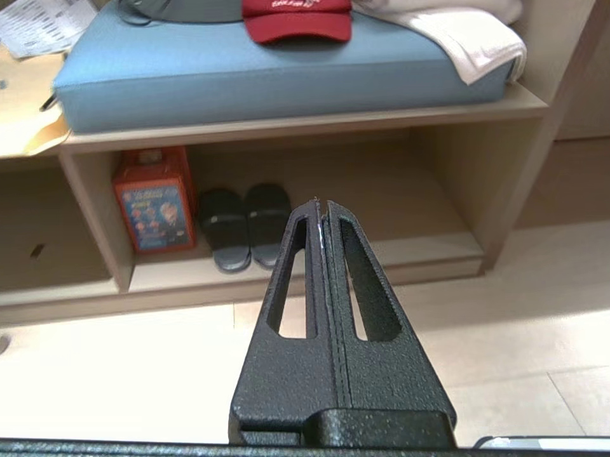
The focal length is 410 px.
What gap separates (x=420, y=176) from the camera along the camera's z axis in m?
1.150

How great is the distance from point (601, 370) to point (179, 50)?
3.185ft

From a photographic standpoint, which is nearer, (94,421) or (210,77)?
(210,77)

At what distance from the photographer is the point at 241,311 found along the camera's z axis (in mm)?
904

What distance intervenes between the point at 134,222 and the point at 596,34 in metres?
0.870

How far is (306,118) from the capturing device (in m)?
0.668

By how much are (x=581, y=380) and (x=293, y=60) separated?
795 mm

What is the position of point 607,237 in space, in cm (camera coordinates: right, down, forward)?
(78.0, 2.4, 109.7)

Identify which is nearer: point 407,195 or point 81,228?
point 81,228

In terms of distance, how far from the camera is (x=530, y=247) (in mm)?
1067

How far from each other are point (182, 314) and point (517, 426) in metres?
0.681

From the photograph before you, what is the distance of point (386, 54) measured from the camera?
2.120 feet

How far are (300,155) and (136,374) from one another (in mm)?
733

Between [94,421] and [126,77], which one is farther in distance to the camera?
[94,421]

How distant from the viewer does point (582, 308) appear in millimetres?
933

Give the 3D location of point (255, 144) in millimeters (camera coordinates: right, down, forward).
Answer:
(-146, -248, 1214)

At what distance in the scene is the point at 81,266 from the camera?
892mm

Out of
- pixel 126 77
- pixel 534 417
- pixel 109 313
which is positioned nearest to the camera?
pixel 126 77

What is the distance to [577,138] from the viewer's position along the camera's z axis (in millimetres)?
1431

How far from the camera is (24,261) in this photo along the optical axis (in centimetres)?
89.8

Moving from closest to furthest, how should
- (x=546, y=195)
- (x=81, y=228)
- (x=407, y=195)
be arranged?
(x=81, y=228) < (x=407, y=195) < (x=546, y=195)

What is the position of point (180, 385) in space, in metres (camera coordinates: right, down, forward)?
(-0.238, 0.300, 0.772)

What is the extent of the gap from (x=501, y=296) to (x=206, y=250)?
0.678m
